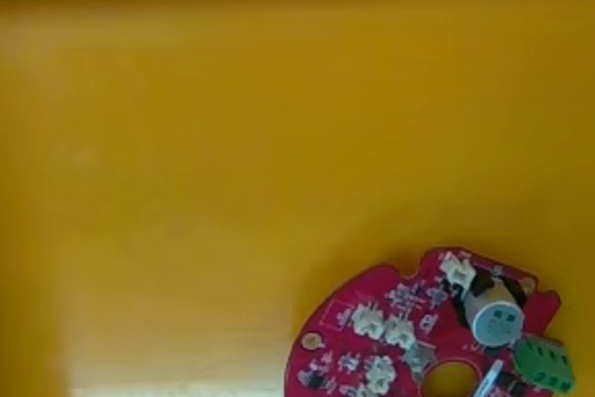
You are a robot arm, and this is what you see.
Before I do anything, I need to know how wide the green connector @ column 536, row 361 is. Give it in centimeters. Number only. 1.9
